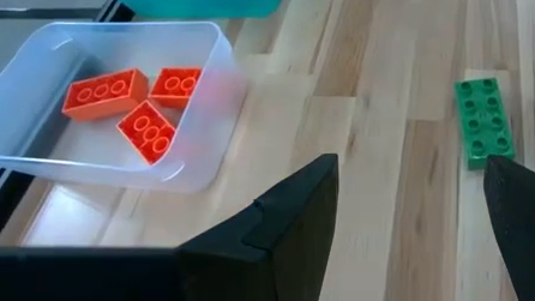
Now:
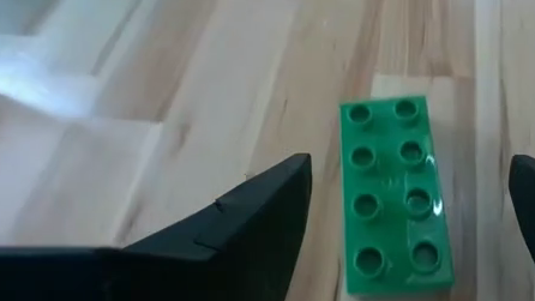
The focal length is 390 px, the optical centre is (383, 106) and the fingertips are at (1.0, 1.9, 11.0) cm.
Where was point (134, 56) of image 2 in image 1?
[330, 63]
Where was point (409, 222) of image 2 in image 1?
[494, 130]
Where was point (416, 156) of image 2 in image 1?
[495, 103]
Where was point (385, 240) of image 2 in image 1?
[484, 137]
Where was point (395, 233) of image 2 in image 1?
[488, 135]
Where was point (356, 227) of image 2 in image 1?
[470, 133]
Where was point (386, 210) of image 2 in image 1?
[482, 126]
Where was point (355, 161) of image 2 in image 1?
[466, 106]
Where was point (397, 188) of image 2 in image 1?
[486, 117]
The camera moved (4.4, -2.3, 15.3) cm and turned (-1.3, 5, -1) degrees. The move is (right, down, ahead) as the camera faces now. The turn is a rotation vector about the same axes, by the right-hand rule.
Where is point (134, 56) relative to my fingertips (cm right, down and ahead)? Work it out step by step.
Match in image 1: (330, 63)
Lens distortion: small
Without the rotation = (330, 63) rotated by (1.3, -5, 1) degrees = (295, 52)
Shift in x = 295 - 134 = 161 px
Pixels from centre = 295 - 383 = -88 px
Depth = (focal length * move right - pixels from centre * move ahead) / shift = (390 * 4.4 - (-88) * 15.3) / 161 = (1716 - (-1346.4)) / 161 = 3062.4 / 161 = 19.0 cm
Right of the camera = (x - centre x) * depth / focal length = (134 - 383) * 19.0 / 390 = -12.1 cm
Down from the camera = (y - centre y) * depth / focal length = (56 - 106) * 19.0 / 390 = -2.4 cm
Offset = (right, down, depth) - fingertips = (-12.1, -2.4, 19.0) - (1.0, 1.9, 11.0) = (-13.1, -4.3, 8.0) cm
Would closing now pinch that exact spot? no
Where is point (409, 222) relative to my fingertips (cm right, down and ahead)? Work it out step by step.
Match in image 1: (494, 130)
Lens distortion: small
Without the rotation = (494, 130) rotated by (1.3, -5, 1) degrees = (458, 122)
Shift in y = 122 - 222 = -100 px
Pixels from centre = 122 - 106 = 16 px
Depth = (focal length * move down - pixels from centre * move ahead) / shift = (390 * (-2.3) - 16 * 15.3) / (-100) = (-897 - 244.8) / (-100) = -1141.8 / (-100) = 11.4 cm
Right of the camera = (x - centre x) * depth / focal length = (409 - 383) * 11.4 / 390 = 0.8 cm
Down from the camera = (y - centre y) * depth / focal length = (222 - 106) * 11.4 / 390 = 3.4 cm
Offset = (right, down, depth) - fingertips = (0.8, 3.4, 11.4) - (1.0, 1.9, 11.0) = (-0.2, 1.5, 0.4) cm
Would closing now pinch that exact spot? maybe
